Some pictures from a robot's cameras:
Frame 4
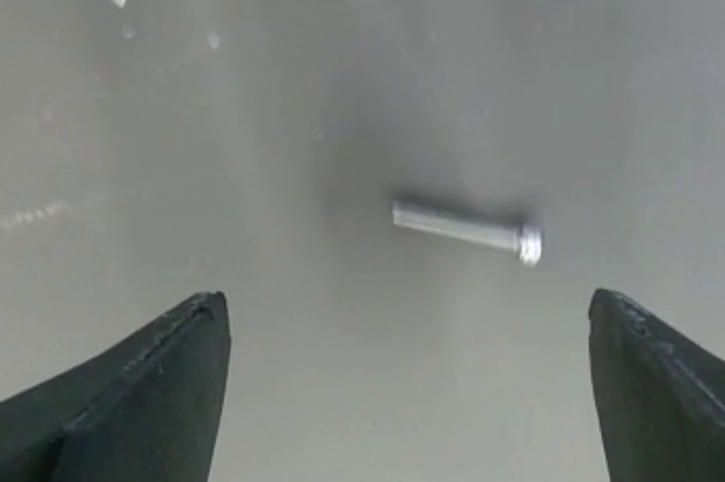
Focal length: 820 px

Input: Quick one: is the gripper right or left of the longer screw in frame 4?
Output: Left
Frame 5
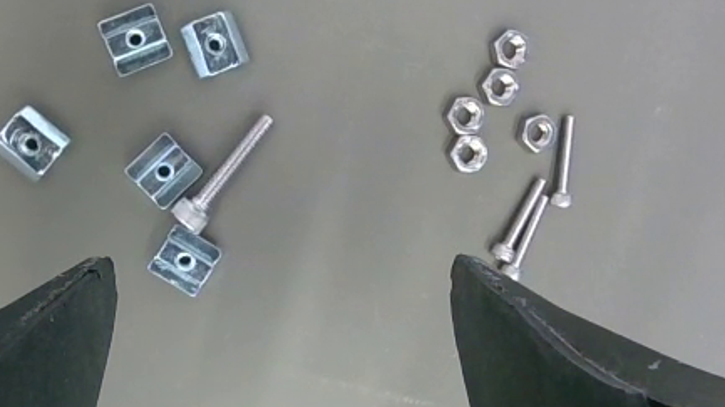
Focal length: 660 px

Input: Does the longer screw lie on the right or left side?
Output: Left
